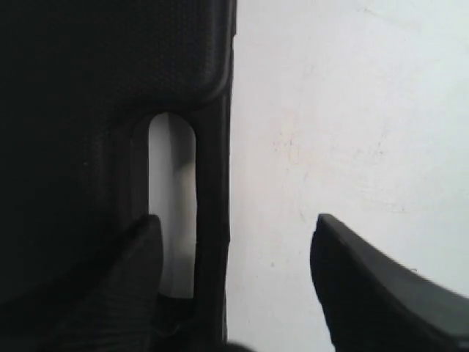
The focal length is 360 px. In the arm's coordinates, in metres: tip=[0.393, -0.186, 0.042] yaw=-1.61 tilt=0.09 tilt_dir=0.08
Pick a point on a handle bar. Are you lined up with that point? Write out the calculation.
Handle bar: at (210, 191)
Going straight down, the gripper lands at: (237, 182)
Error right in the image ≈ -0.011 m
Error up in the image ≈ 0.014 m, after correcting for the viewing angle (in raw pixels, the point is below the landing spot)
Image right, in the arm's axes = (cos(yaw), sin(yaw)) = (cos(-1.61), sin(-1.61)) = (-0.039, -0.999)
Image up, in the arm's axes = (-sin(yaw), cos(yaw)) = (0.999, -0.039)
Move = error right · image right + error up · image up = -0.011 · (-0.039, -0.999) + 0.014 · (0.999, -0.039) = (0.014, 0.010) m
Goal = tip + move = (0.393, -0.186) + (0.014, 0.010) = (0.407, -0.176) m
Length of the move = √(0.014² + 0.010²) = 0.017 m
Lined up (within 0.02 m)? 0.017 < 0.02, so yes
